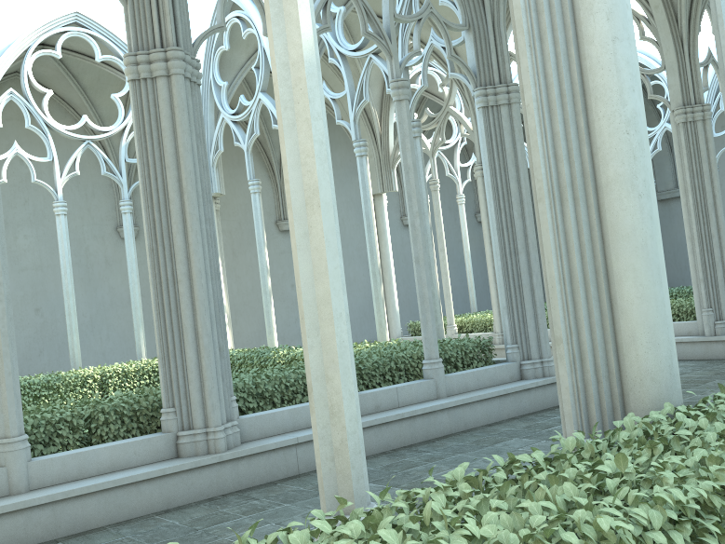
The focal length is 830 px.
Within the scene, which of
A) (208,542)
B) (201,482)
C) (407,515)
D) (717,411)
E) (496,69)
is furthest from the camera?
(496,69)

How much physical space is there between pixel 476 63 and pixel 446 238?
16.9m

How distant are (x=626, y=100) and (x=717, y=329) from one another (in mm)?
10365

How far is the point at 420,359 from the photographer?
32.4 feet

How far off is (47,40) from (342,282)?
16560 mm

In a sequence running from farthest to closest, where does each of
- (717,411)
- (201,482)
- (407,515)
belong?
(201,482) → (717,411) → (407,515)

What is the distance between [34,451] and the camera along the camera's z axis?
7.11 meters

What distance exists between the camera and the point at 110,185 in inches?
806

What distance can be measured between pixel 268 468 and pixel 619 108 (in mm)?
5057

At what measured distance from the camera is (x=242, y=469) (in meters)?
7.49

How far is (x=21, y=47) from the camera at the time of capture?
15321mm

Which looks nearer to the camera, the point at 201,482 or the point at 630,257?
the point at 630,257

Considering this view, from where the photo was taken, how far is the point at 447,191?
2743 cm

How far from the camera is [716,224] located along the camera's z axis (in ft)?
43.2

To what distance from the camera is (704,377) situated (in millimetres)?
11098

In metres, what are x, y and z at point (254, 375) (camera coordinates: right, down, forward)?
(-1.14, 1.09, 8.73)

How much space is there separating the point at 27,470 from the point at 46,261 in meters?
13.7

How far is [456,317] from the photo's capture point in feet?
62.9

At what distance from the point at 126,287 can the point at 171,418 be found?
13.7 meters

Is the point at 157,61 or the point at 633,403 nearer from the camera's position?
the point at 633,403

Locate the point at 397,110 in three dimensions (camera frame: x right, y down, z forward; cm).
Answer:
(41, -187, 955)

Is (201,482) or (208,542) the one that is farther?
(201,482)

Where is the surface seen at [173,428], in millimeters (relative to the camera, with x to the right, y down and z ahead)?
(-1701, 1412, 7465)
